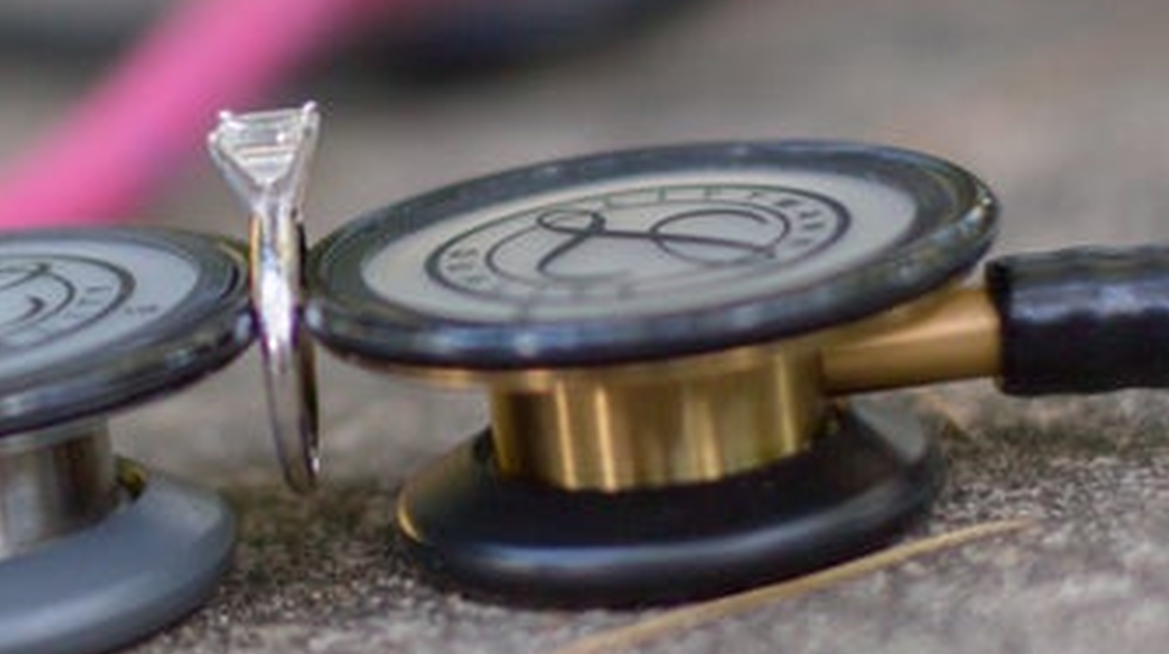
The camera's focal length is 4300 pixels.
How big is the gold metal stem at (659, 424) along its longest side (cm)? Answer in JSON. -> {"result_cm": 2.1}
Along whichever side is longest, how long is the engraved logo on diaphragm at (638, 243) (cm)? Answer in JSON. -> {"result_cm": 2.7}
Estimate the real-world distance between the gold metal stem at (659, 424) and the engraved logo on diaphragm at (638, 243). Measure in cm. Answer in JSON. -> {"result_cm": 1.2}
